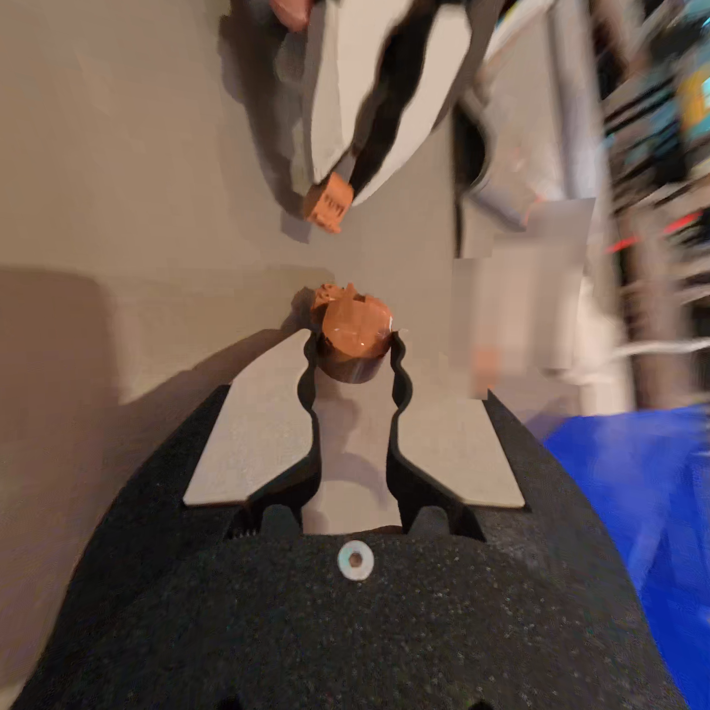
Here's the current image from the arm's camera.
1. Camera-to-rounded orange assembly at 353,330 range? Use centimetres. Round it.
approximately 13 centimeters
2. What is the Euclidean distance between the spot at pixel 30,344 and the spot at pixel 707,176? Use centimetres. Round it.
approximately 485 centimeters
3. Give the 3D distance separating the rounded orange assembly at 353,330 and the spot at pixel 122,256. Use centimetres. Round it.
approximately 10 centimeters
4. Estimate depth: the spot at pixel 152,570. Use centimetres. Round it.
approximately 5 centimeters
